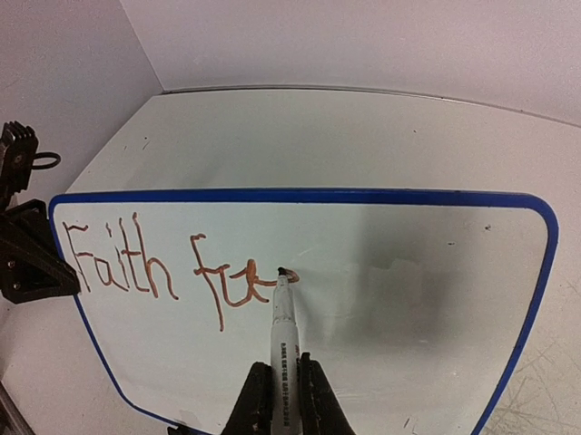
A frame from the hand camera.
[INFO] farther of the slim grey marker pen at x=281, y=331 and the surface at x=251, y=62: The surface at x=251, y=62.
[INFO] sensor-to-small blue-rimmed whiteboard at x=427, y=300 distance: 12.4 cm.
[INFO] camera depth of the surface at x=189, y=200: 13.9 cm.
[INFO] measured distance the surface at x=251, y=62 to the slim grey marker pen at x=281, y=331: 63.3 cm.
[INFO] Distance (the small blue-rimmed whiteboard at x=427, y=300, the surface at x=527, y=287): 5.0 cm.
